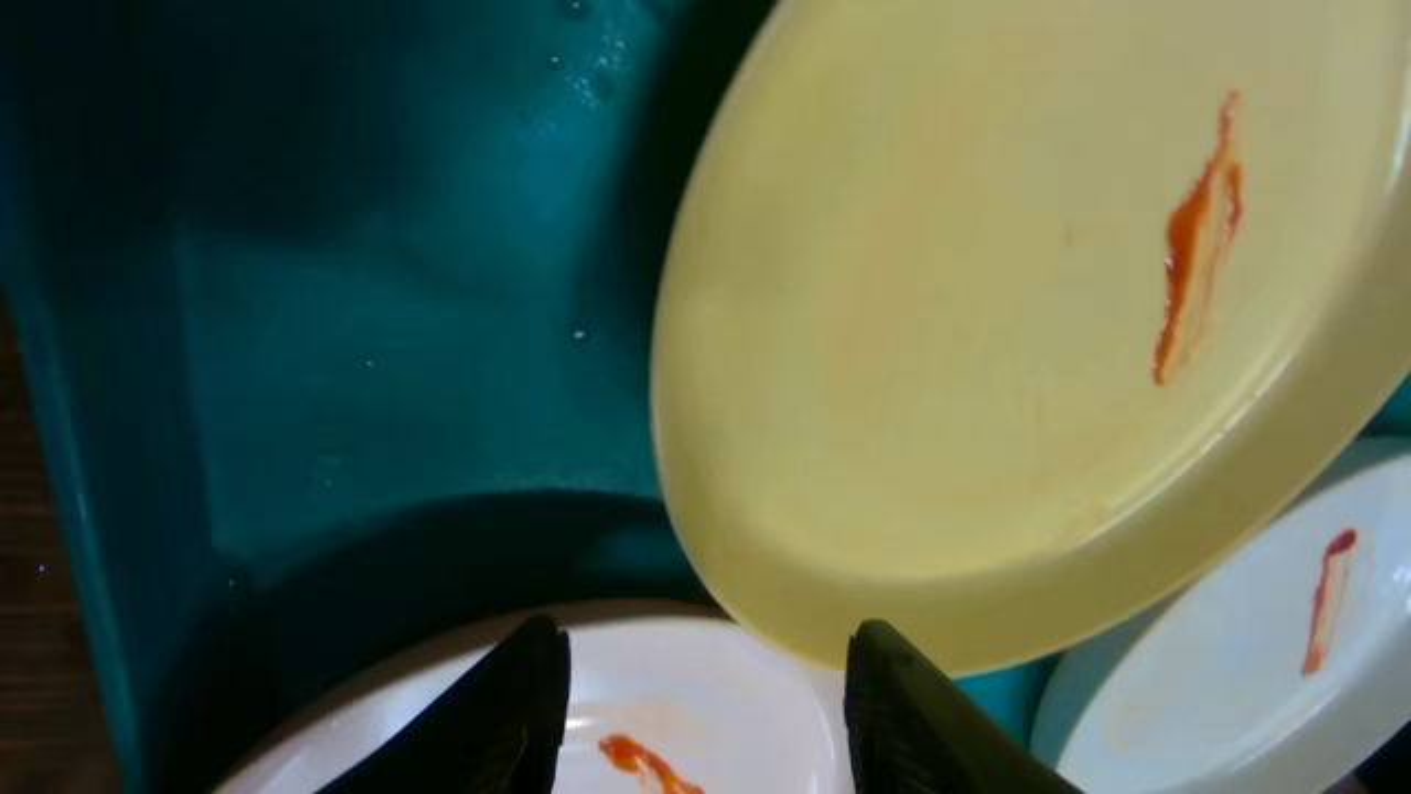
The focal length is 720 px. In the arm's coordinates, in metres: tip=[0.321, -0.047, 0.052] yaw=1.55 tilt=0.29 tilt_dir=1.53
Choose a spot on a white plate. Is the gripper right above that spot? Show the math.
White plate: pixel (728, 704)
Where the gripper would land: (622, 443)
Offset right in the picture ≈ 0.020 m
Offset up in the picture ≈ -0.070 m
Picture right, in the arm's axes = (cos(yaw), sin(yaw)) = (cos(1.55), sin(1.55)) = (0.021, 1.000)
Picture up, in the arm's axes = (-sin(yaw), cos(yaw)) = (-1.000, 0.021)
Move = offset right × picture right + offset up × picture up = 0.020 × (0.021, 1.000) + (-0.070) × (-1.000, 0.021) = (0.070, 0.019) m
Goal = tip + move = (0.321, -0.047) + (0.070, 0.019) = (0.391, -0.028) m
Distance to move = √(0.070² + 0.019²) = 0.073 m
Lined up (within 0.02 m)? 0.073 ≥ 0.02, so no
